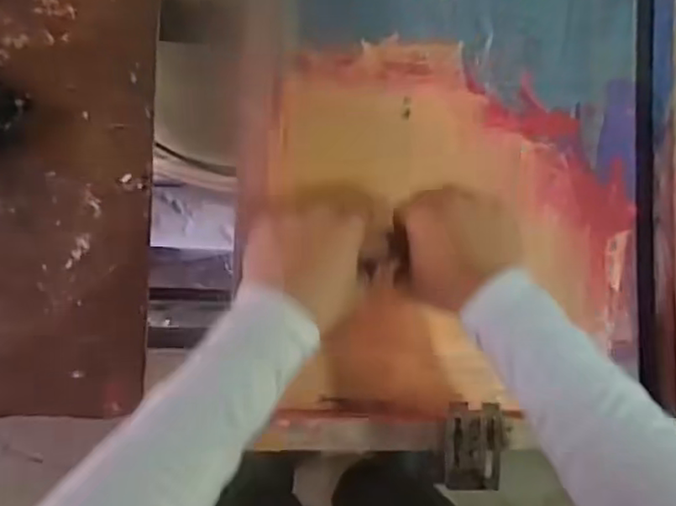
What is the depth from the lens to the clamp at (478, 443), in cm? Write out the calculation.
Opposite edges: (474, 409), (474, 491)
Physical span across the line of sight ≈ 7.7 cm
Span in the image = 491 − 409 = 82 px
Focal length ≈ 620 px
Distance from the camera = focal length × physical span ÷ span in the image = 620 × 7.7 ÷ 82 = 58.2 cm
